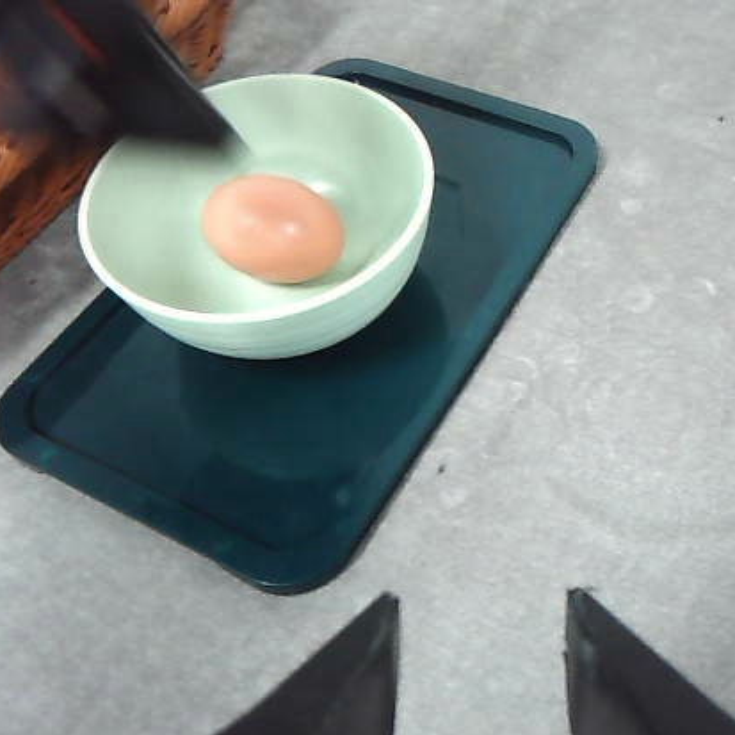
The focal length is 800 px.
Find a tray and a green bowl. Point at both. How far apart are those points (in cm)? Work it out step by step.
Tray: at (303, 481), depth ≈ 30.6 cm
Green bowl: at (290, 323), depth ≈ 28.0 cm
Difference in the image plane ≈ 5.7 cm
Depth difference = 30.6 - 28.0 = 2.6 cm
Straight-line distance = sqrt(difference in the image plane^2 + depth difference^2) = sqrt(5.7^2 + 2.6^2) = 6.3 cm
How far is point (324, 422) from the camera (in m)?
0.320
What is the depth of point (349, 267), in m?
0.352
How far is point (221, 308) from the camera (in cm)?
33.9
